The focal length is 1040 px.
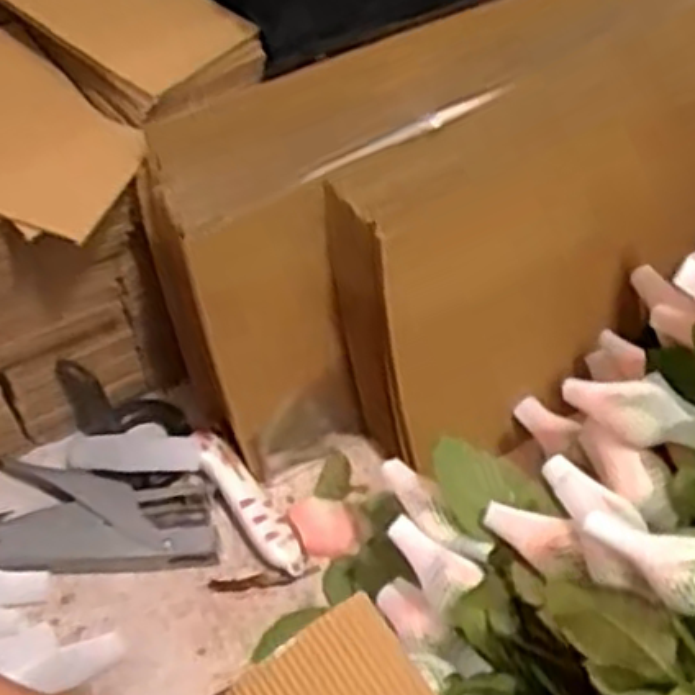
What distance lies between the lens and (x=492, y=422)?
670 millimetres

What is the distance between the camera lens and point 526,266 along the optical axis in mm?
629

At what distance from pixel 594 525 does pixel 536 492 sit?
4.21 inches

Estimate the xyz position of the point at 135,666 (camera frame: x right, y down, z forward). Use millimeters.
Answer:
(-123, 187, 615)

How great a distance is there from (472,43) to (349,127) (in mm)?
93

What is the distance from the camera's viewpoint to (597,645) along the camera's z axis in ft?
1.402

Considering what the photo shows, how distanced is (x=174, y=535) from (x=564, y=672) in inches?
10.52

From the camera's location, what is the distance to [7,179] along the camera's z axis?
0.537m

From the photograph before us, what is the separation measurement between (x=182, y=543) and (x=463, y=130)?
0.299 meters

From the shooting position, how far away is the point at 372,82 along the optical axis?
569mm

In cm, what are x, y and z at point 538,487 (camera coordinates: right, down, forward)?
(10.8, 7.9, 57.5)

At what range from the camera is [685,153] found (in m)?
0.627

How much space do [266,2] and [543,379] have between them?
0.964 ft

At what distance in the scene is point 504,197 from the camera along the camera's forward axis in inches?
23.62

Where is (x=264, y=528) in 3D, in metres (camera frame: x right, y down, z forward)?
(-0.050, 0.112, 0.642)

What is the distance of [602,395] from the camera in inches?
22.39

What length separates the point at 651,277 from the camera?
67.1 centimetres
